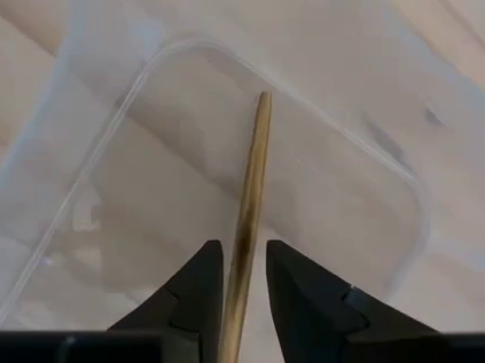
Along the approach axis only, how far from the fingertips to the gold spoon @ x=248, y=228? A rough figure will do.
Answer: 18 millimeters
